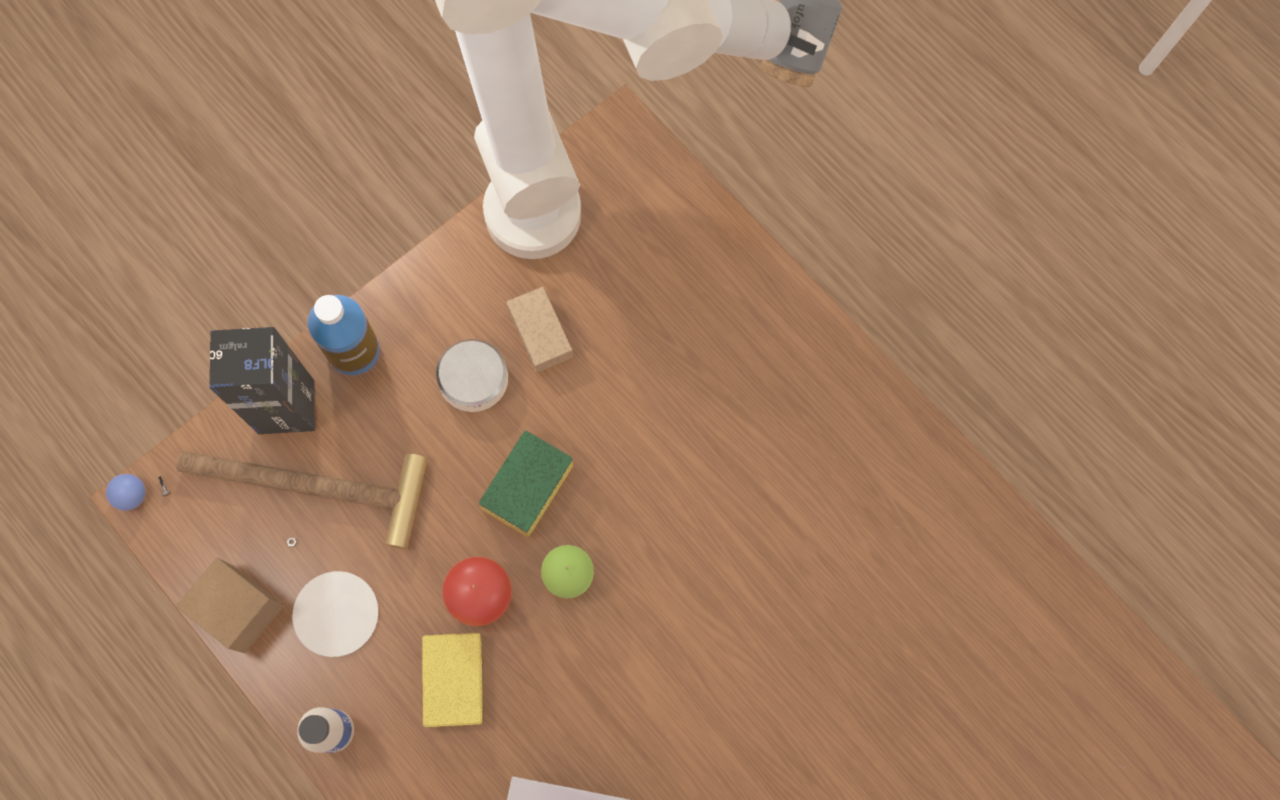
Looking through the camera, the coaster @ [335, 614] is about 1.47 m away.
Comparing how far the bottle @ [325, 730] and the box @ [539, 329] are from the camera, the farther is the box.
The Euclidean distance from the bottle @ [325, 730] to the box @ [539, 329] measures 0.53 m.
The ball @ [125, 492] sits 1.46 m from the camera.
Between point [825, 475] and point [381, 264], the one that lies farther from the camera is point [381, 264].
The distance between the lens and point [902, 782] is 1.45 m.
The Euclidean distance from point [1109, 219] to the coaster @ [335, 614] measures 1.61 m.
Taking depth into account, the ball @ [125, 492] and point [381, 264] are 0.89 m apart.
